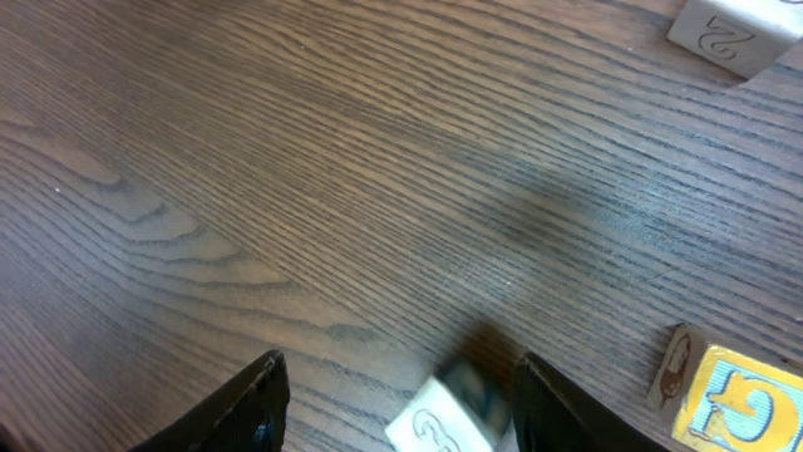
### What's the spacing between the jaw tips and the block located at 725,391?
roughly 3.6 inches

